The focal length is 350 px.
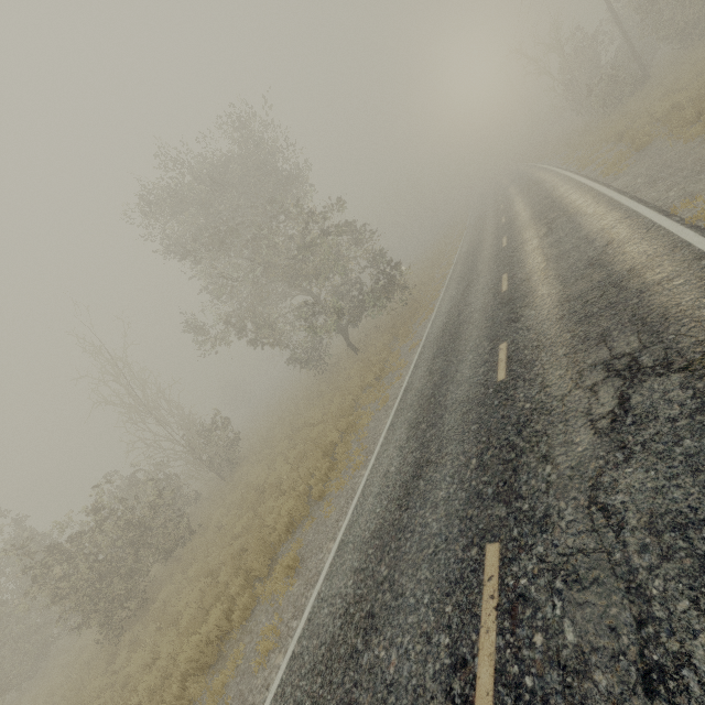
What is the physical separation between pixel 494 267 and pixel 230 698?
1443 centimetres

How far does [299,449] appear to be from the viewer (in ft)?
45.9

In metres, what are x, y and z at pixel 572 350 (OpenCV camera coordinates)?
(3.74, -0.03, 6.00)

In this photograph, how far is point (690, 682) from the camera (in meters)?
2.30

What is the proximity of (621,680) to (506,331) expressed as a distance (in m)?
6.86

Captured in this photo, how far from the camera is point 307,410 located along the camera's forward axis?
19859 millimetres

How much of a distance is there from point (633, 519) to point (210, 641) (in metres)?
8.50

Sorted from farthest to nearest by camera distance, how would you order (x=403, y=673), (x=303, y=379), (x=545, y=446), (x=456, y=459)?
(x=303, y=379) > (x=456, y=459) > (x=545, y=446) > (x=403, y=673)

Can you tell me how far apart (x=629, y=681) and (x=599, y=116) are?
108 feet

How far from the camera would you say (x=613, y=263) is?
7.41 meters

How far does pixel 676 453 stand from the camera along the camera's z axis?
3.49 meters

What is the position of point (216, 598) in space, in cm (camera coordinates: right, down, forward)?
(-340, 616, 882)

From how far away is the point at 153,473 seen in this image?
1942 cm

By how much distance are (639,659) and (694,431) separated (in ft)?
7.25

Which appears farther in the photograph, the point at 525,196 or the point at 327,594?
the point at 525,196

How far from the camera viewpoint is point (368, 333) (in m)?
24.8

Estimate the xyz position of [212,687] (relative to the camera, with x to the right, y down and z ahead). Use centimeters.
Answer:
(-259, 619, 651)

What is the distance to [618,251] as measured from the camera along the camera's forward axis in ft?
25.1

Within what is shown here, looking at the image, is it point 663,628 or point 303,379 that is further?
point 303,379

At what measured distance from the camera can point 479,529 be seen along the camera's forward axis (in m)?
4.47

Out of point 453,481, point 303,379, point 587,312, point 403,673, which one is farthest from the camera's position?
point 303,379

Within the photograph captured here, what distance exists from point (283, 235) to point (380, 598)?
14.8 metres

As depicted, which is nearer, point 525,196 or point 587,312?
point 587,312
